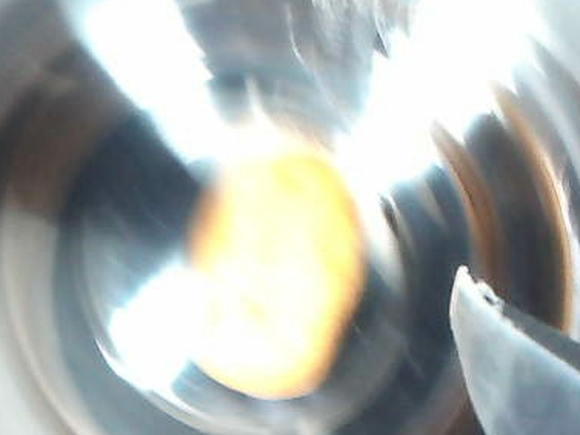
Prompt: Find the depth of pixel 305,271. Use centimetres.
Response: 24 cm.

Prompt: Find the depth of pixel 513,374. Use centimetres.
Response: 12 cm.

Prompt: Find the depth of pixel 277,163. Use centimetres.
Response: 25 cm.

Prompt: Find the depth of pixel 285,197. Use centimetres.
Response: 24 cm.

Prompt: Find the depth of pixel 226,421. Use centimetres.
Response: 29 cm.

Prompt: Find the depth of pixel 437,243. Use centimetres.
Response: 28 cm.

